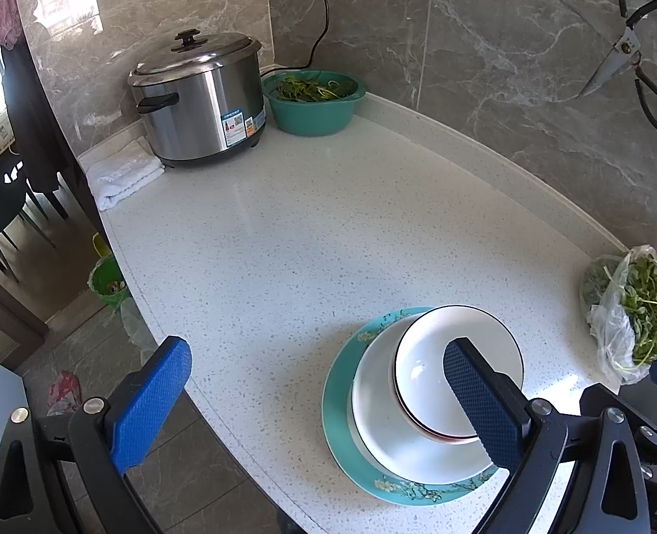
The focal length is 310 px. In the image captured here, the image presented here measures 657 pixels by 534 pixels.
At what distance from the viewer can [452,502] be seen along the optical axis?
0.708 ft

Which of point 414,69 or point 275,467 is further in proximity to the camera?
point 414,69

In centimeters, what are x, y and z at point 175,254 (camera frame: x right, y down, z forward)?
(-21.5, -1.7, 39.7)

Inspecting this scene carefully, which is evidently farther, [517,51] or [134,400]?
[517,51]

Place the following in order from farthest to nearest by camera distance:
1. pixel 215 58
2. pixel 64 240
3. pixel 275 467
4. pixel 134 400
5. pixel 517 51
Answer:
pixel 64 240, pixel 215 58, pixel 517 51, pixel 275 467, pixel 134 400

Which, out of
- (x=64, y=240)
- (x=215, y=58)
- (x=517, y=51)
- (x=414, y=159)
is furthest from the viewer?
(x=64, y=240)

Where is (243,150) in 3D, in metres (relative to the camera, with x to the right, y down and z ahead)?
(-0.161, -0.222, 0.544)

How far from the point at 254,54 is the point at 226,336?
48.3 cm

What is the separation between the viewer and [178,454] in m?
0.897

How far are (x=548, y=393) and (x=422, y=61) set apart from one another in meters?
0.577

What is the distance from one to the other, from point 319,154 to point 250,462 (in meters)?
0.493

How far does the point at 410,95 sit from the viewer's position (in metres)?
0.543

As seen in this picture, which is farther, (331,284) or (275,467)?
(331,284)

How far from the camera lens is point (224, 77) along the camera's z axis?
0.439m

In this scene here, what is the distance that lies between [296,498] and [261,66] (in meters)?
0.960

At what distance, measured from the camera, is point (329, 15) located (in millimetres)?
524

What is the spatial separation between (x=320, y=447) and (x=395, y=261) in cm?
24.4

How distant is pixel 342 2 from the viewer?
0.480 m

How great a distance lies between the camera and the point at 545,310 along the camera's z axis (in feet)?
1.128

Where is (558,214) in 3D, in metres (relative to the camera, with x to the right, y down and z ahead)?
(0.409, -0.088, 0.430)

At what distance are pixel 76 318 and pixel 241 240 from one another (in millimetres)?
1549

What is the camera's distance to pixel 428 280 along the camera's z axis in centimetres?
37.7

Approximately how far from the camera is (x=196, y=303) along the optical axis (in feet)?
1.156
